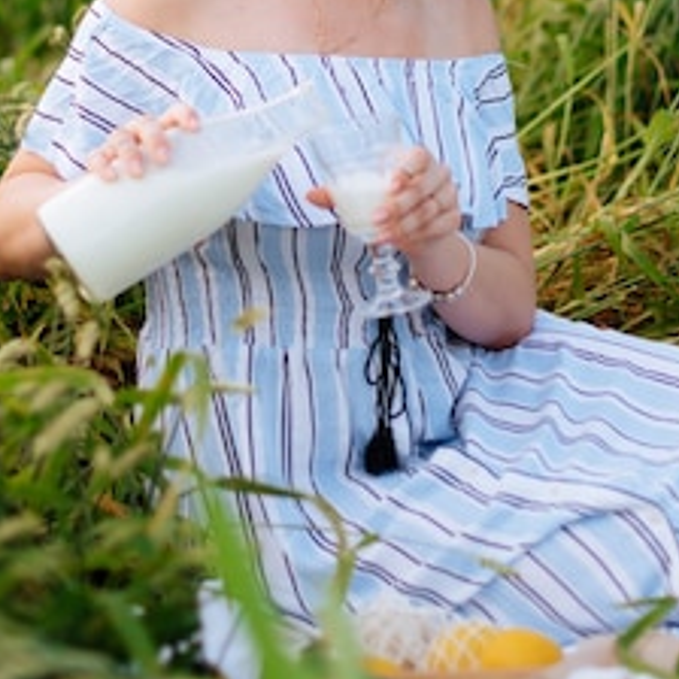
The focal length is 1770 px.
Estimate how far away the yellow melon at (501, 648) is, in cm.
171.8
